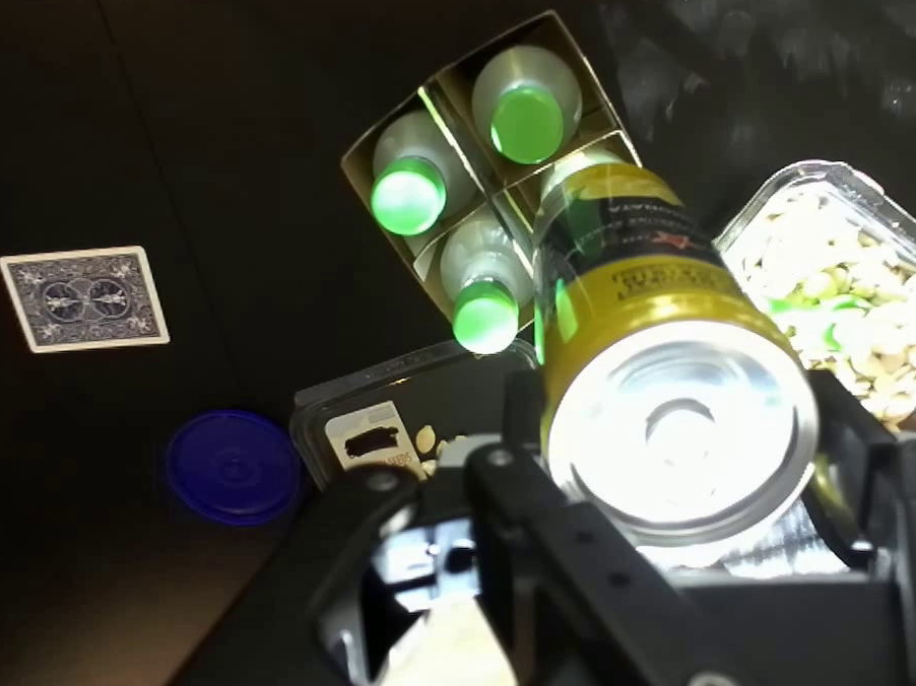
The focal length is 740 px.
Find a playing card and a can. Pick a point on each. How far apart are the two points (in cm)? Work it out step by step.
Playing card: at (86, 297), depth ≈ 46.8 cm
Can: at (649, 279), depth ≈ 16.2 cm
Difference in the image plane ≈ 30.7 cm
Depth difference = 46.8 - 16.2 = 30.6 cm
Total distance = √(difference in the image plane² + depth difference²) = √(30.7² + 30.6²) = 43.3 cm
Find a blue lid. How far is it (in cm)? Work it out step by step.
Pixel: (233, 467)
Edges: (164, 468), (301, 468)
Apparent span = 301 - 164 = 137 px
Real span ≈ 9.3 cm
Distance = focal length × real span / apparent span = 740 × 9.3 / 137 = 50.2 cm
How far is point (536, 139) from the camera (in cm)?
26.5
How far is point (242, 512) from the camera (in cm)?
52.2
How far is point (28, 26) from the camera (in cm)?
40.8
